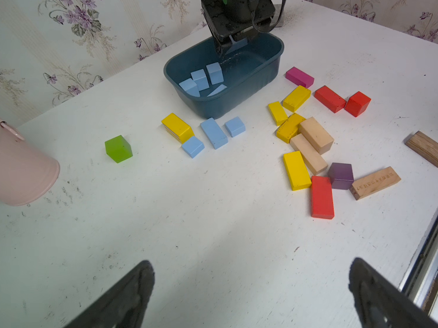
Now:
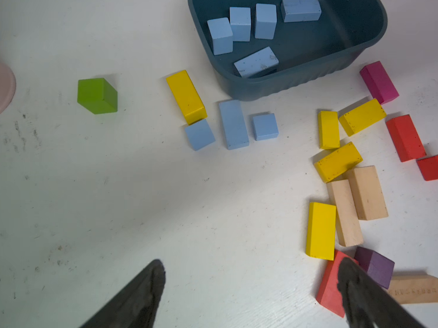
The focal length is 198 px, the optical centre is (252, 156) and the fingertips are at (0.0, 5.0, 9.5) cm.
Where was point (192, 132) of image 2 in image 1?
[187, 146]
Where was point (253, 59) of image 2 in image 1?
[214, 92]
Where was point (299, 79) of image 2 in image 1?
[247, 92]
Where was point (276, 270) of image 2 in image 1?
[276, 209]
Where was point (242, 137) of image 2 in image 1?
[222, 139]
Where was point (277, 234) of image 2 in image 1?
[268, 186]
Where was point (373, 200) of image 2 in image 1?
[319, 134]
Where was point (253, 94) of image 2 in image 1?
[220, 111]
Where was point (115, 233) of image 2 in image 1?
[149, 230]
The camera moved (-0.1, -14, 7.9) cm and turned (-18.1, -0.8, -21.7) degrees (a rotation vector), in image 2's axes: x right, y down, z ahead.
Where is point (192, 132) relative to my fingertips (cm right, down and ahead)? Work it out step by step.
Same point in image 1: (187, 146)
Lens distortion: small
Without the rotation = (187, 146) rotated by (18.1, 0.8, 21.7) degrees = (206, 56)
Disparity in y = 56 - 132 = -76 px
Pixels from centre = 56 - 156 = -100 px
Depth = (focal length * move down - pixels from centre * move ahead) / disparity = (198 * (-14) - (-100) * 7.9) / (-76) = (-2772 - (-790)) / (-76) = -1982 / (-76) = 26.1 cm
Right of the camera ≈ -7.9 cm
Down from the camera ≈ -3.0 cm
Offset = (right, down, depth) - fingertips = (-7.9, -3.0, 26.1) - (0.0, 5.0, 9.5) = (-7.9, -8.0, 16.6) cm
Between the fingers? no
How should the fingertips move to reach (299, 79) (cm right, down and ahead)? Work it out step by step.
Same point in image 1: (247, 92)
Lens distortion: small
Without the rotation = (247, 92) rotated by (18.1, 0.8, 21.7) degrees = (290, 18)
Disparity in y = 18 - 79 = -61 px
Pixels from centre = 18 - 156 = -138 px
Depth = (focal length * move down - pixels from centre * move ahead) / disparity = (198 * (-14) - (-138) * 7.9) / (-61) = (-2772 - (-1090.2)) / (-61) = -1681.8 / (-61) = 27.6 cm
Right of the camera ≈ 6.5 cm
Down from the camera ≈ -10.1 cm
Offset = (right, down, depth) - fingertips = (6.5, -10.1, 27.6) - (0.0, 5.0, 9.5) = (6.5, -15.1, 18.1) cm
Between the fingers? no
